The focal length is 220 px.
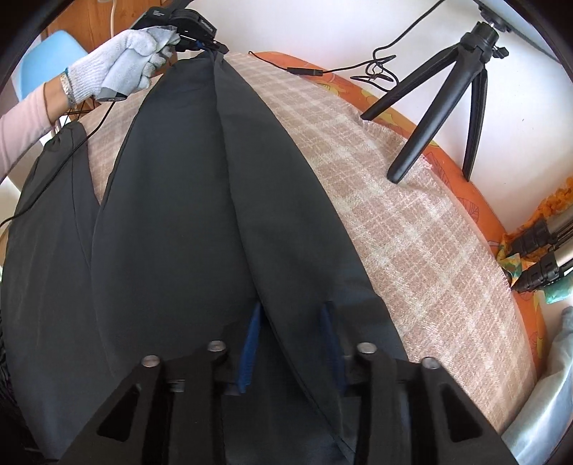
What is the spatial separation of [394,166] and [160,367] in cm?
22.4

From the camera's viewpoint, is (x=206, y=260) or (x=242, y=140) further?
(x=242, y=140)

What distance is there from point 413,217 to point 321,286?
0.380ft

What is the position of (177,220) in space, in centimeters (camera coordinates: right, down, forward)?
(-8.4, -2.0, 15.1)

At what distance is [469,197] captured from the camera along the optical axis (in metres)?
0.209

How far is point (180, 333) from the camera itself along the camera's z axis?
117 mm

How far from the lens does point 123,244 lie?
136 millimetres

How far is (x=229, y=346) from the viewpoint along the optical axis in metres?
0.079

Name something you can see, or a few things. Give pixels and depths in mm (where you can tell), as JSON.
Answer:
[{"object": "pant legs", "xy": [197, 215], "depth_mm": 154}, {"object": "small tripod", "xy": [448, 100]}]

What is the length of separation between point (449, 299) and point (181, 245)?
21.8cm

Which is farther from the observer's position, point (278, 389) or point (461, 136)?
point (461, 136)

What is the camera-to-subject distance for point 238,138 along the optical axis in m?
0.185

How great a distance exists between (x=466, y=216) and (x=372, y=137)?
0.468 feet

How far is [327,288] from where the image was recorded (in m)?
0.133

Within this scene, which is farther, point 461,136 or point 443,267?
point 461,136

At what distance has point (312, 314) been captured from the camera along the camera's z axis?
0.405 feet

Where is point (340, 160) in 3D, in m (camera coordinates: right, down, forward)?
(0.050, -0.082, 0.197)

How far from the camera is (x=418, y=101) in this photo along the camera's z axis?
226 millimetres
